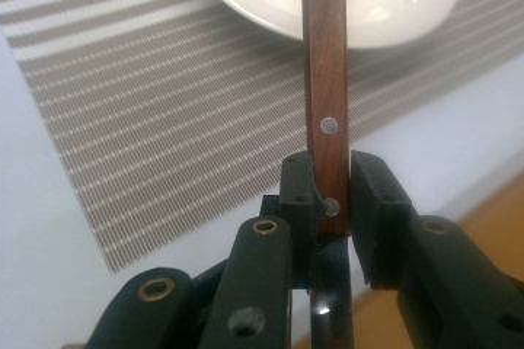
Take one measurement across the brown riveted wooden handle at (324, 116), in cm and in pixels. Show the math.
True size ≈ 1.3 cm
Opposite edges: (308, 117), (347, 116)
Size in the image = √((347 - 308)² + (117 - 116)²) = 39 px
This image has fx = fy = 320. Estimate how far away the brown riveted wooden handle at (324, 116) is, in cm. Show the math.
Distance from the camera = focal length · true size / size in the image = 320 · 1.3 / 39 = 10.7 cm
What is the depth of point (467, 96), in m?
0.250
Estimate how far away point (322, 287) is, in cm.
9.4
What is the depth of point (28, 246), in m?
0.160
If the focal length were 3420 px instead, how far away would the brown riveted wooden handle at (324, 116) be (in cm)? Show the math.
Distance from the camera = focal length · true size / size in the image = 3420 · 1.3 / 39 = 114.0 cm
